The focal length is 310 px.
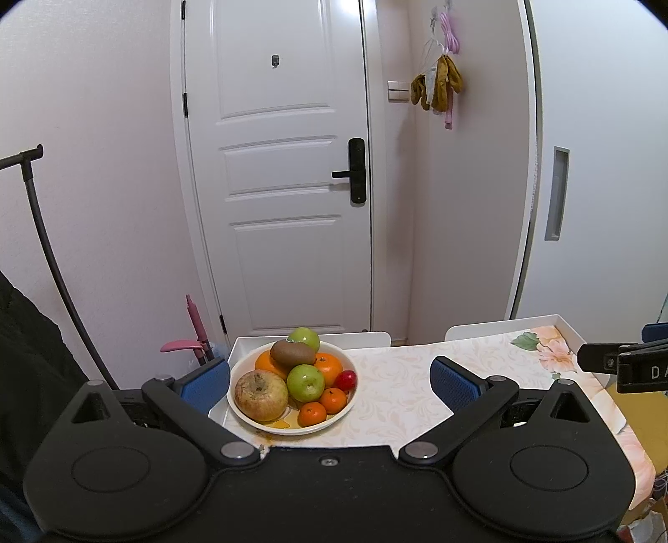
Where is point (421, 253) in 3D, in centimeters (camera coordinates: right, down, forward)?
(36.8, -15.0, 121.6)

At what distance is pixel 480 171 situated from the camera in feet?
2.11

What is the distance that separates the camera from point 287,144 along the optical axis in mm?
1137

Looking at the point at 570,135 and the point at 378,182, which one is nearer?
the point at 570,135

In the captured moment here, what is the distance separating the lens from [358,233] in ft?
4.30

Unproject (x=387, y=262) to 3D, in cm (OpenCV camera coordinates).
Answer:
(25.5, -12.4, 137.7)

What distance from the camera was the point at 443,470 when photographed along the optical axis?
2.22 inches

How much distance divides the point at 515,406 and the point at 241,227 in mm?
1322

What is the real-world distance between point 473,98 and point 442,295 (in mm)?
640

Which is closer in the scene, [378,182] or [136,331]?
[136,331]

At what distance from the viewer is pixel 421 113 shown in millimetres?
983

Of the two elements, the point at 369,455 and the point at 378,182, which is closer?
the point at 369,455

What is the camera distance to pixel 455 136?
0.75m

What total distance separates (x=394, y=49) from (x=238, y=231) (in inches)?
40.28

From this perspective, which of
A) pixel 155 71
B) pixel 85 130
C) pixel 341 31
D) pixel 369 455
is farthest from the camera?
pixel 341 31

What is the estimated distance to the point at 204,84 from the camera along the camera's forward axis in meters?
1.00

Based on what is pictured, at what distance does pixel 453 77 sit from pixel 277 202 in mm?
854

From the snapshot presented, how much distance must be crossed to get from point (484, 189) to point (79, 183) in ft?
3.29

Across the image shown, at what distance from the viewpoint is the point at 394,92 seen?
1034 mm

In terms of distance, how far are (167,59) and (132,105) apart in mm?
370

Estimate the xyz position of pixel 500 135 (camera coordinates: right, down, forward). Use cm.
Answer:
(35.5, -32.3, 52.2)

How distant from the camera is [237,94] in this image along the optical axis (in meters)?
1.03

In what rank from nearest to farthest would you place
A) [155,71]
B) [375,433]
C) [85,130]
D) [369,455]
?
[369,455]
[375,433]
[85,130]
[155,71]
